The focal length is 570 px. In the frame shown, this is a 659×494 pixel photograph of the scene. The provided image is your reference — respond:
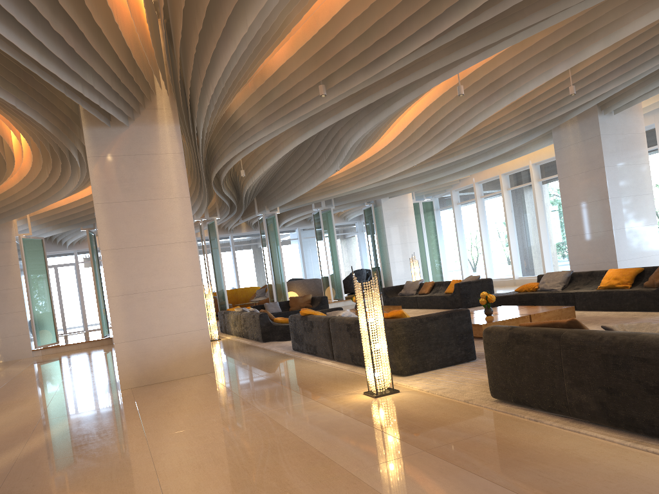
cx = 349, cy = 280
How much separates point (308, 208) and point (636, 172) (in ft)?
39.4

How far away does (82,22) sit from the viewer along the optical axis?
5469mm

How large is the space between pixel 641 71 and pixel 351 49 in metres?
4.71

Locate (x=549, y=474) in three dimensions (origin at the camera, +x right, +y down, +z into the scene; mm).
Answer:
(1010, 979, 2873)

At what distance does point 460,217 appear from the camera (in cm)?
2033

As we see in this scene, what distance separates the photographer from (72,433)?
17.6 feet

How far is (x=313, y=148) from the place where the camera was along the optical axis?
12.3 m

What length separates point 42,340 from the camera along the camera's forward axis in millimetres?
16255

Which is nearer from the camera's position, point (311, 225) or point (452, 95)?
point (452, 95)

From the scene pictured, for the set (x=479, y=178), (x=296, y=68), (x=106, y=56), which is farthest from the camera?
(x=479, y=178)

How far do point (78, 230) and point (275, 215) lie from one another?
6.43 meters

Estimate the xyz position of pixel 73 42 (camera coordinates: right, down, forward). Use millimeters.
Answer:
(-2685, -2312, 5547)

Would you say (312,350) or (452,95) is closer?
(312,350)

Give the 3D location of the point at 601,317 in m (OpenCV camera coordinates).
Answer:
(3.58, 0.53, 8.10)

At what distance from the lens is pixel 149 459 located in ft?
13.5

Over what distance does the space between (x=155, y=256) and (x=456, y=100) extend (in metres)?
5.75

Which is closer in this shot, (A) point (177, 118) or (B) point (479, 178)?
(A) point (177, 118)

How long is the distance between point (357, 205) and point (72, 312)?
12.3m

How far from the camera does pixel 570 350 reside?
354 cm

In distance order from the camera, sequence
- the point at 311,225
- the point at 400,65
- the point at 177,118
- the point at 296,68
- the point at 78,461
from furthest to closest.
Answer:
the point at 311,225 → the point at 177,118 → the point at 296,68 → the point at 400,65 → the point at 78,461

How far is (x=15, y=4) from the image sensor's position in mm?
4709

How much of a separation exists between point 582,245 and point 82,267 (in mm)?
19281

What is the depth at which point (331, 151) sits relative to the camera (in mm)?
11831
